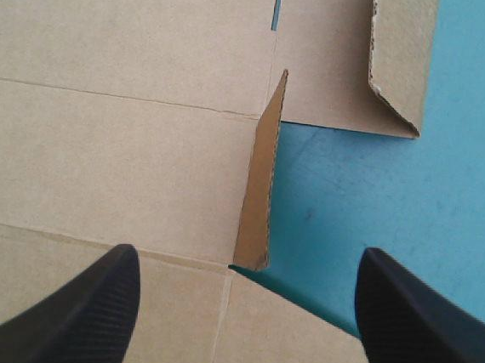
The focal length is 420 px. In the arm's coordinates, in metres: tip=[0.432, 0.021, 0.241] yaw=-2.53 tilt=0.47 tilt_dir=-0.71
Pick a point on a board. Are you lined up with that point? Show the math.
Board: at (117, 134)
Spot straight below the gripper: (273, 235)
Error right in the picture ~ -0.110 m
Error up in the picture ~ 0.068 m
Picture right, in the arm's axes = (cos(yaw), sin(yaw)) = (cos(-2.53), sin(-2.53)) = (-0.819, -0.574)
Picture up, in the arm's axes = (-sin(yaw), cos(yaw)) = (0.574, -0.819)
Move = error right * picture right + error up * picture up = -0.110 * (-0.819, -0.574) + 0.068 * (0.574, -0.819) = (0.129, 0.007) m
Target = tip + move = (0.432, 0.021) + (0.129, 0.007) = (0.561, 0.028) m
Length of the move = sqrt(0.129**2 + 0.007**2) = 0.129 m
Lined up (within 0.02 m)? 0.129 >= 0.02, so no
